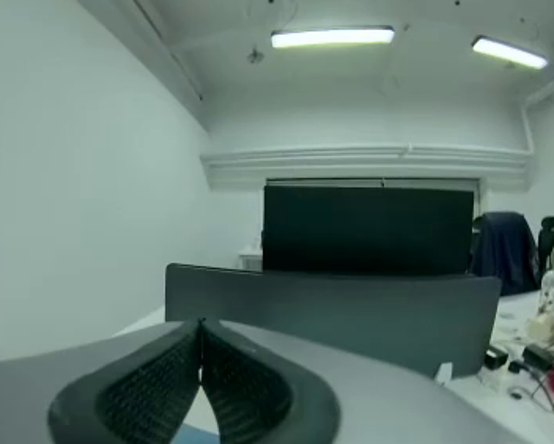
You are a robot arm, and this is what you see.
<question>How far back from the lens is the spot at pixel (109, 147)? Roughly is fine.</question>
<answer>1.26 metres.</answer>
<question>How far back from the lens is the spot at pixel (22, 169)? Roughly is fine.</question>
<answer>0.64 metres.</answer>
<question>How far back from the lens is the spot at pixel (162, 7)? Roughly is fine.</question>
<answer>1.81 metres.</answer>
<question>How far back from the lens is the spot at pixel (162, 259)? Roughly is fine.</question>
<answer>2.06 metres.</answer>
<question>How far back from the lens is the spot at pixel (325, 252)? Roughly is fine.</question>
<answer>0.62 metres.</answer>
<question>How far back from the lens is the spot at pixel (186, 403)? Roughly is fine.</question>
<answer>0.09 metres.</answer>
